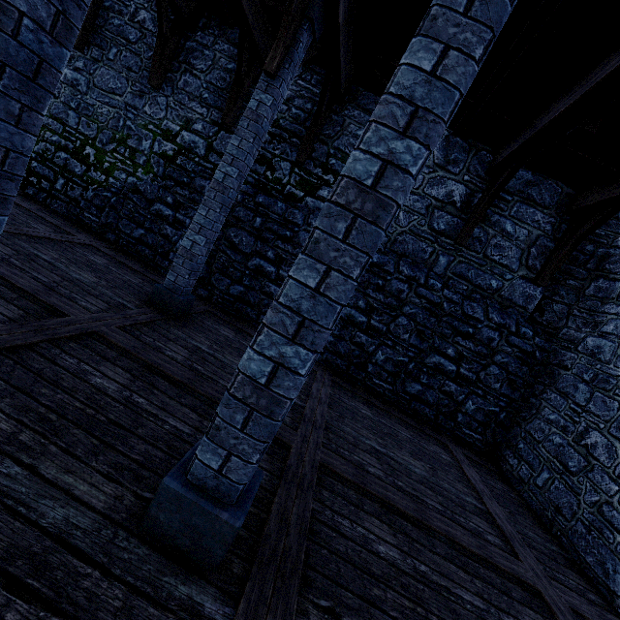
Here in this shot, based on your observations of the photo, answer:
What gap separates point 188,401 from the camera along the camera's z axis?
331 centimetres

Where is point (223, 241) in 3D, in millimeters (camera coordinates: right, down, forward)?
(-2048, -1614, 7324)

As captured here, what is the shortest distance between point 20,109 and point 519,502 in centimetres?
794

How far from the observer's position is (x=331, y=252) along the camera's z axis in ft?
5.50

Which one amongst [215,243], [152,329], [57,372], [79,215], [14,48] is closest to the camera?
[14,48]

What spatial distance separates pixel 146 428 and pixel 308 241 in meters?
2.18

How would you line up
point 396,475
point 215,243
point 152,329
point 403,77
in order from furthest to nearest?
point 215,243
point 152,329
point 396,475
point 403,77

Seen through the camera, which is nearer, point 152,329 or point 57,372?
point 57,372

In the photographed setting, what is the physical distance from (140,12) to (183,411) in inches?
386

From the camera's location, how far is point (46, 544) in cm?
158

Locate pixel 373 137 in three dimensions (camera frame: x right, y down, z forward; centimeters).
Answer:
(33, -89, 160)

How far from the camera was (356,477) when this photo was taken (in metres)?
3.51

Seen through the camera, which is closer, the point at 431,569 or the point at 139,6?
the point at 431,569

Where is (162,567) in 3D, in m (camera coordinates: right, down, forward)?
(-0.83, 1.45, 1.75)

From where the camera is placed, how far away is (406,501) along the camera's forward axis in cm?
356

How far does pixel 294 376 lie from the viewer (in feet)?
5.73

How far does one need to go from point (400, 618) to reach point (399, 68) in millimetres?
3475

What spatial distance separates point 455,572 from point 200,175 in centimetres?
855

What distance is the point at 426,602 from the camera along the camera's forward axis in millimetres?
2432

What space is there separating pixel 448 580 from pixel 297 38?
6.99 m

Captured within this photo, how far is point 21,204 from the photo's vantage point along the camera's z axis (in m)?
6.95

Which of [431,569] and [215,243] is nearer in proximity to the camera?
[431,569]

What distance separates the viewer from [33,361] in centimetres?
272
